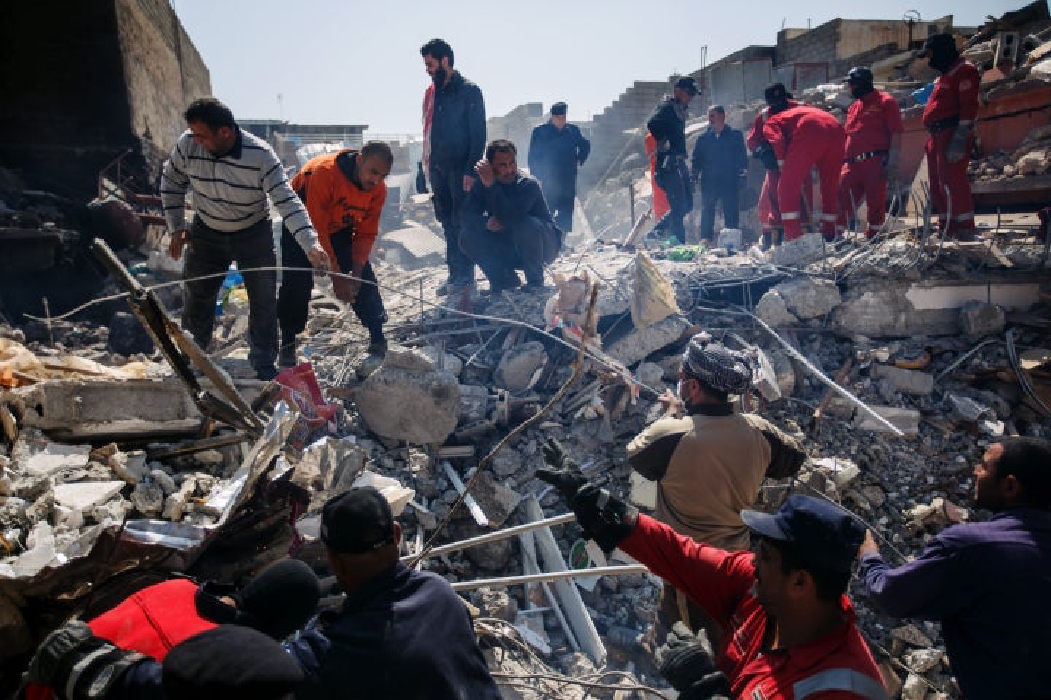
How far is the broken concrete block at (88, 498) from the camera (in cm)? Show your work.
Opposite edges: (52, 490), (124, 486)
True size ≈ 29.0 cm
Size in the image = sqrt((124 - 52)^2 + (490 - 486)^2) = 72 px
Focal length ≈ 620 px
Depth = focal length * true size / size in the image = 620 * 29.0 / 72 = 249.7 cm
